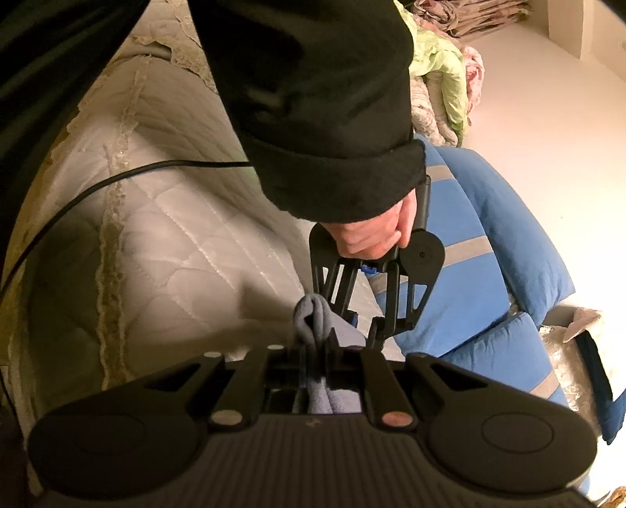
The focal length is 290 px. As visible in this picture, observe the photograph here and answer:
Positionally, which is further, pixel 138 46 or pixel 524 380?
pixel 524 380

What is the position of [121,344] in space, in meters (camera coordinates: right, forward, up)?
(-0.081, 0.102, -0.035)

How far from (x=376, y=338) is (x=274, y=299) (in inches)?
3.97

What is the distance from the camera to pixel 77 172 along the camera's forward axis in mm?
131

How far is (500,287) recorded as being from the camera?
23.03 inches

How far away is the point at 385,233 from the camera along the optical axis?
204mm

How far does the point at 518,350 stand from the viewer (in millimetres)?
486

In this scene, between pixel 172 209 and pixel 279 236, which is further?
pixel 279 236

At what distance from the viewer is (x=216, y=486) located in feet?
0.12

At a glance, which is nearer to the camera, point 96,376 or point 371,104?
point 96,376

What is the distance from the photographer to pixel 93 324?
0.325 ft

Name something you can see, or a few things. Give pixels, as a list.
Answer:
- black sleeve (313, 101)

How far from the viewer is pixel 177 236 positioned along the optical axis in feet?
0.53

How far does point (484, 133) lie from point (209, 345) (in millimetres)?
1290

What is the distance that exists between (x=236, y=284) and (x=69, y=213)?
0.12 meters

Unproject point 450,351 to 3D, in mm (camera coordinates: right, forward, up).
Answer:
(299, 549, -187)

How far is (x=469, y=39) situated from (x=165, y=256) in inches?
74.40

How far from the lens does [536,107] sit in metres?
0.87
